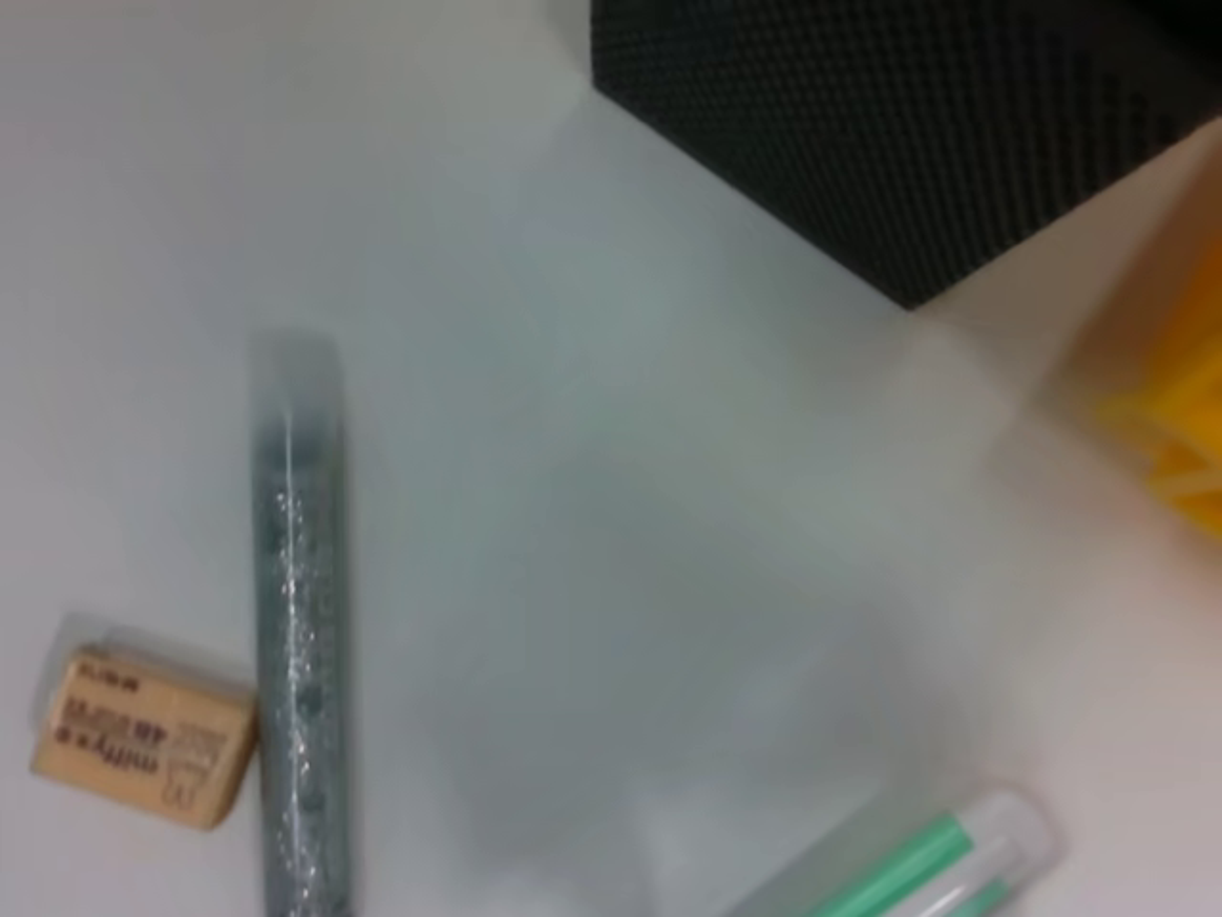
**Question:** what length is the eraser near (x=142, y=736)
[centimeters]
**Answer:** 3.4 cm

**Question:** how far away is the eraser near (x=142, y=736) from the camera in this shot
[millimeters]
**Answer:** 192 mm

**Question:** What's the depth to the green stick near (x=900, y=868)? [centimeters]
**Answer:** 19.5 cm

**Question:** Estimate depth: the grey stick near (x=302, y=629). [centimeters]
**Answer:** 19.4 cm

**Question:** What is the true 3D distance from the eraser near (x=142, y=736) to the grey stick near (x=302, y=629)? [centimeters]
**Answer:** 3.1 cm

